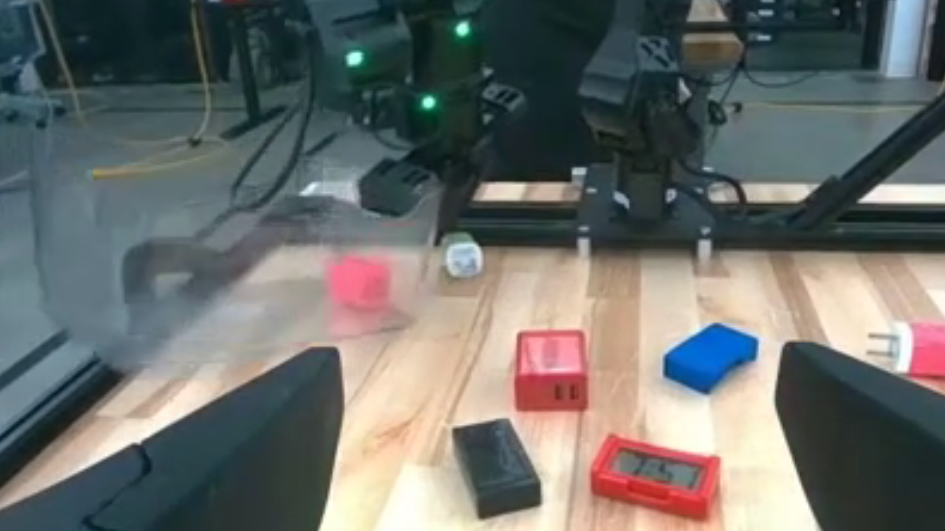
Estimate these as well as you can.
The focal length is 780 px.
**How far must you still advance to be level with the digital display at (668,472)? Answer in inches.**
9.8 inches.

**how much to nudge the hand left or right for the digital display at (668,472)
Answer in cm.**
7.8 centimeters to the right.

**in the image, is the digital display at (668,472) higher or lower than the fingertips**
Lower.

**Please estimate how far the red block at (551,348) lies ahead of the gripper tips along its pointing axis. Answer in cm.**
36.1 centimeters.

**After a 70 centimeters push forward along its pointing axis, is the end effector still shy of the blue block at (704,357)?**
Nope.

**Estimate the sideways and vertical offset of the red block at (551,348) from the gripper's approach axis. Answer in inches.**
0.9 inches to the right, 7.2 inches down.

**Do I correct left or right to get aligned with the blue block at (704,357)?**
Right.

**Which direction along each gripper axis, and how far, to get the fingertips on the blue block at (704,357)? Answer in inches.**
4.9 inches to the right, 7.5 inches down, 14.2 inches forward.

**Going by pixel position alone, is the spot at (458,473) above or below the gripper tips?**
Below.

